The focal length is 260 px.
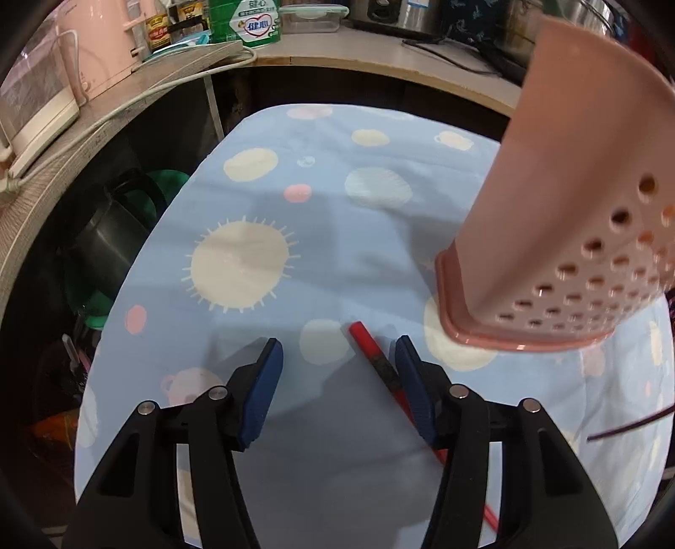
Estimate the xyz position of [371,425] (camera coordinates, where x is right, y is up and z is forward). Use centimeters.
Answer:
(1.6, -7.1, 10.6)

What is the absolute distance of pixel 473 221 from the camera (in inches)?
4.35

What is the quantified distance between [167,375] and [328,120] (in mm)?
253

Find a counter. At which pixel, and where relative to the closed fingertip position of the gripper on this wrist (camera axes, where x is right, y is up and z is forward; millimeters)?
[380, 55], offset (61, 350, 141)

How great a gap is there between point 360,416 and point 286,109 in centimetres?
29.3

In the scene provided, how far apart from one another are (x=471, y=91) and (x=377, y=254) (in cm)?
28.2

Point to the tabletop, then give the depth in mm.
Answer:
[294, 202], 169 mm

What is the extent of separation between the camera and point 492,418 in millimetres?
65

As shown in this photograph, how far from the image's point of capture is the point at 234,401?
7.3 cm

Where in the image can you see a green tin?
[248,20]

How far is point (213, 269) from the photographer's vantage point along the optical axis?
14.2 centimetres

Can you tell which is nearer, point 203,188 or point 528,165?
point 528,165

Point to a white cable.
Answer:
(150, 92)

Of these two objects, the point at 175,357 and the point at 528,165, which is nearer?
the point at 528,165

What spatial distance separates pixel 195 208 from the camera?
16.7 cm

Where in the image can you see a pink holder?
[568,254]

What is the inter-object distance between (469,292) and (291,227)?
109 mm

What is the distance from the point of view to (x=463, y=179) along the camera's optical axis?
0.627 feet

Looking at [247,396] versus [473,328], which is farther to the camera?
[473,328]

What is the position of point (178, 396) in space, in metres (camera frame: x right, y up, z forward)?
(-0.083, -0.064, 0.105)

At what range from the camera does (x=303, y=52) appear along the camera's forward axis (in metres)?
0.26

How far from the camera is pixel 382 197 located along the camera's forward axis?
0.17 metres

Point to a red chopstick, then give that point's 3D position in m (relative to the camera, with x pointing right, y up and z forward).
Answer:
(380, 364), at (0.020, -0.043, 0.119)
